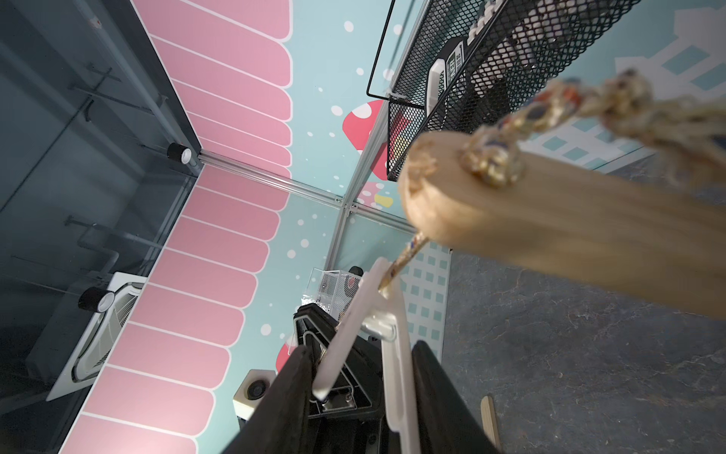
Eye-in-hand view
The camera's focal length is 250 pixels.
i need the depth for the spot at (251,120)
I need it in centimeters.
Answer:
69.0 centimeters
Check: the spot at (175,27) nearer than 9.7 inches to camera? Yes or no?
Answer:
No
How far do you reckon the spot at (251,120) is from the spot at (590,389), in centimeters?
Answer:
87.8 centimeters
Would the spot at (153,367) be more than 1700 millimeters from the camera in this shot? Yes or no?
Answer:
No
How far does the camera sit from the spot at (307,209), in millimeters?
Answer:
926 millimeters
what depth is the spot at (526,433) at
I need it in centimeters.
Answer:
47.7 centimeters
